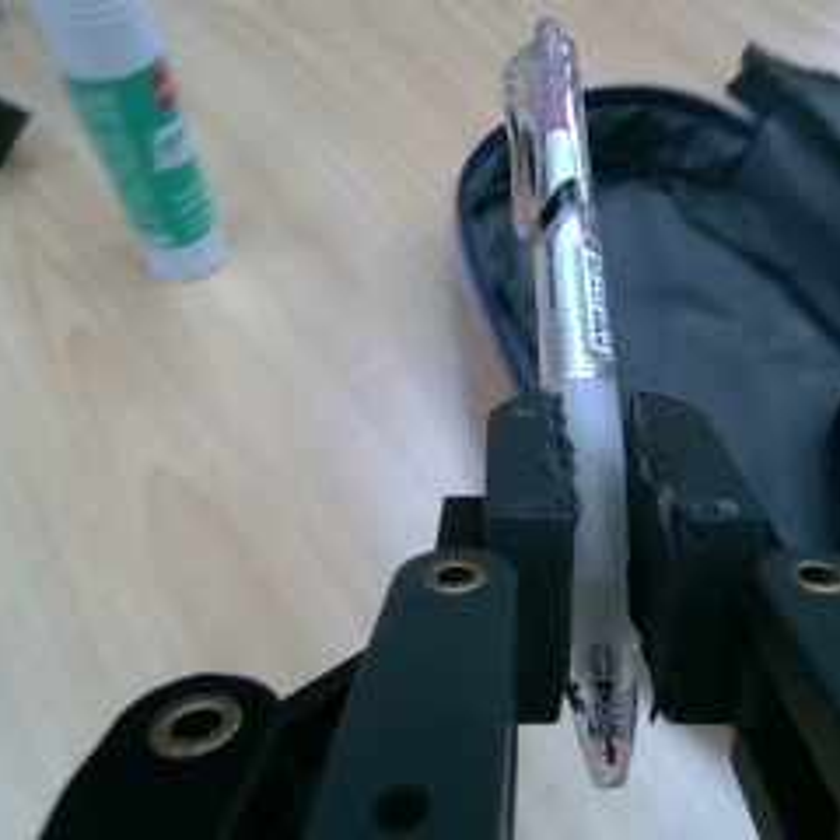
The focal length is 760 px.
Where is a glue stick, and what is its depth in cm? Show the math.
Location: (162, 166)
Opposite edges: (95, 148), (181, 109)
Size in the image = √((181 - 95)² + (148 - 109)²) = 94 px
Physical size ≈ 2.5 cm
Depth = focal length · physical size / size in the image = 760 · 2.5 / 94 = 20.2 cm
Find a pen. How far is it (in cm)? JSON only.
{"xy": [565, 306], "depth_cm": 11.0}
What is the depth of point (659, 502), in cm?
8.1
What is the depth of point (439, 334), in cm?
23.8
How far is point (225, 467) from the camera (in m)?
0.21
